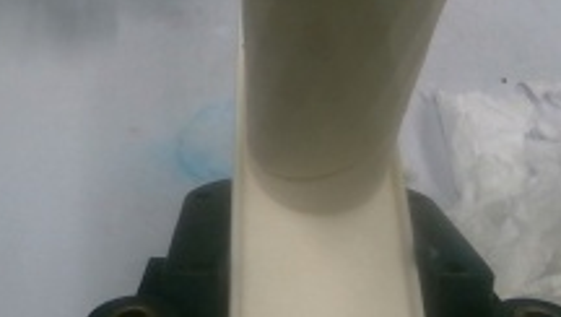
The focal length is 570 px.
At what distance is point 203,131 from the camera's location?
22.4 centimetres

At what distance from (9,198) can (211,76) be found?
95 millimetres

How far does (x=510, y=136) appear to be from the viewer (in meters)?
0.23

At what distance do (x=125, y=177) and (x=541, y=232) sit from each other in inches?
5.88

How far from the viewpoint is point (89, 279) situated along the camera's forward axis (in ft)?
0.59

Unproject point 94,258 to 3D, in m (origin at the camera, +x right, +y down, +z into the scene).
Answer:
(-0.063, 0.034, 0.186)

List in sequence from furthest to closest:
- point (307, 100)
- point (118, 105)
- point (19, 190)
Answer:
1. point (118, 105)
2. point (19, 190)
3. point (307, 100)

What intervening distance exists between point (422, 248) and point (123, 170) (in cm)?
14.7

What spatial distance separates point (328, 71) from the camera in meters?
0.08

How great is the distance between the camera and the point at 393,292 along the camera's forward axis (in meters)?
0.08

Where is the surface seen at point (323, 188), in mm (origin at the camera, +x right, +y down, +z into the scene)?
(7, 5, 94)

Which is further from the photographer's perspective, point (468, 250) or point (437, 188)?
point (437, 188)

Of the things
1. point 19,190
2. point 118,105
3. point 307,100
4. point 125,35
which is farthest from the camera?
point 125,35

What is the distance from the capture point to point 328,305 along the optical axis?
0.265 feet

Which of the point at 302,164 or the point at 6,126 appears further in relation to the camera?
the point at 6,126

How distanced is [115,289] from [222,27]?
0.14 m

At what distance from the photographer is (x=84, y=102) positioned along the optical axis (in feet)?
0.76

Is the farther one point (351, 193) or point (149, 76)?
point (149, 76)

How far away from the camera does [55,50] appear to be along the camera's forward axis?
0.25 m

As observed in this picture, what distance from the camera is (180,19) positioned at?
0.27 metres

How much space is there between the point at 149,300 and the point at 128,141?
0.502 feet

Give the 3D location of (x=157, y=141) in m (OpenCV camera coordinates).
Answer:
(-0.048, -0.006, 0.220)
